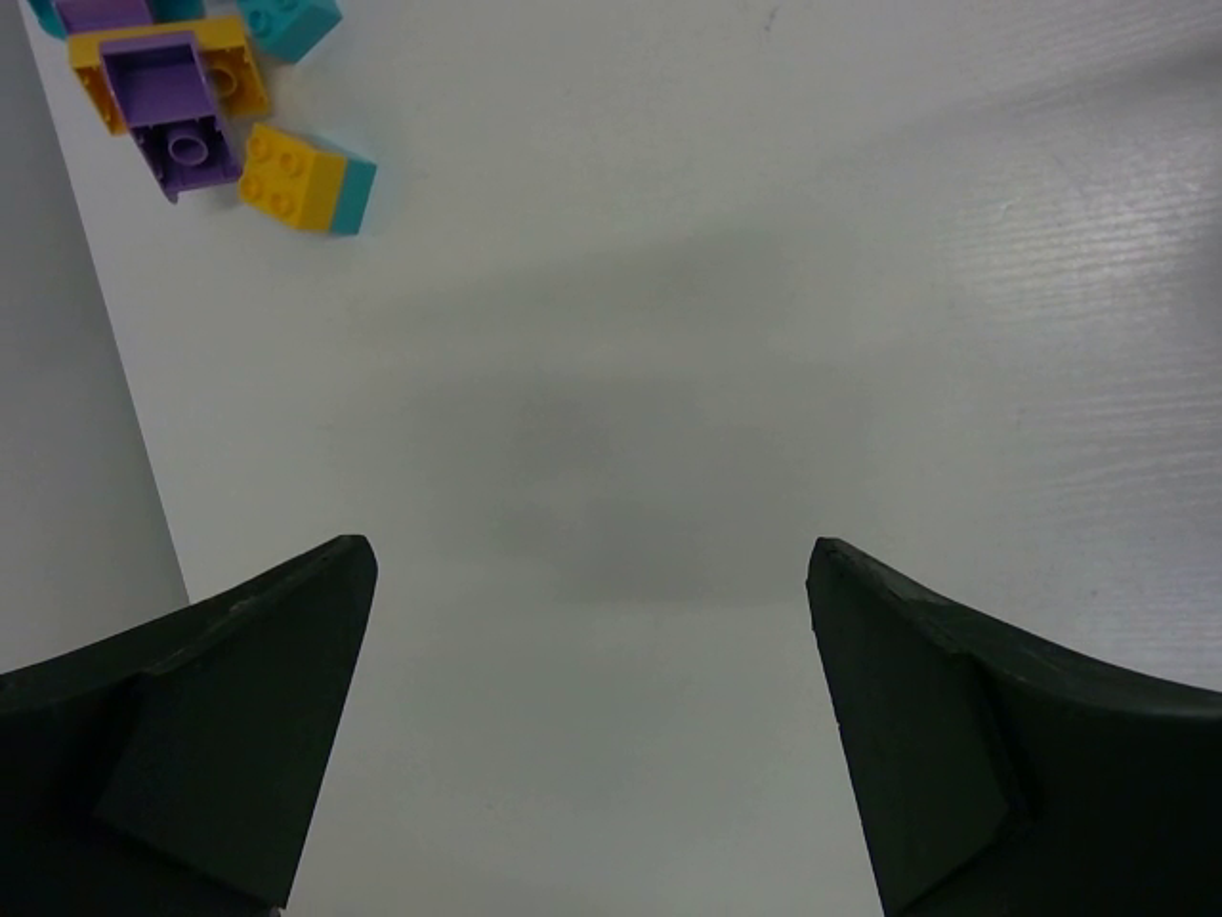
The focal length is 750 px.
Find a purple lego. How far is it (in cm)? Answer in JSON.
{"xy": [155, 75], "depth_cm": 26.8}
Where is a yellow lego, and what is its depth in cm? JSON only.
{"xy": [291, 182], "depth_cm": 28.8}
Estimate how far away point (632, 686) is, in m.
0.33
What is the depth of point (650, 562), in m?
0.32
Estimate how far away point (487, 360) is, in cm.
32.0
